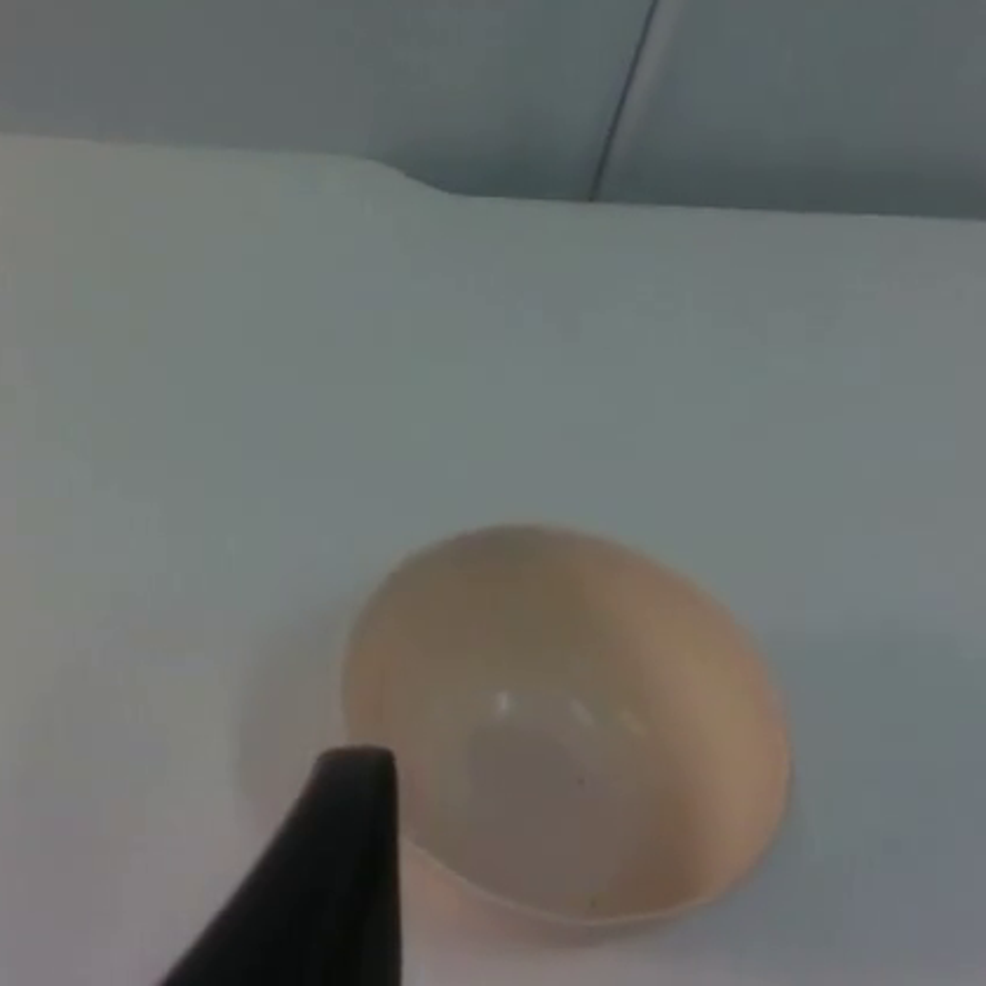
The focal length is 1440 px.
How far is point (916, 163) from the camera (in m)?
0.817
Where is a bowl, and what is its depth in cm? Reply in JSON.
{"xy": [566, 724], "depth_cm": 52.0}
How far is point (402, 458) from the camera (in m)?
0.604
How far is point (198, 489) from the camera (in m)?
0.570
